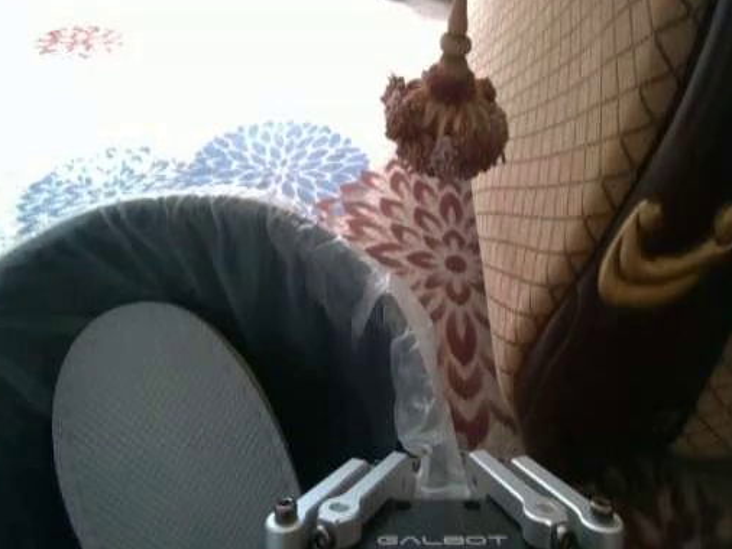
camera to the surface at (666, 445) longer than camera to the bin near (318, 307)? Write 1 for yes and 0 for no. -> 1
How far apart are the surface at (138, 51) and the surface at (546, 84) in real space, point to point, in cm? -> 116.2 centimetres
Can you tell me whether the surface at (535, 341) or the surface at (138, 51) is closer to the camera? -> The surface at (535, 341)
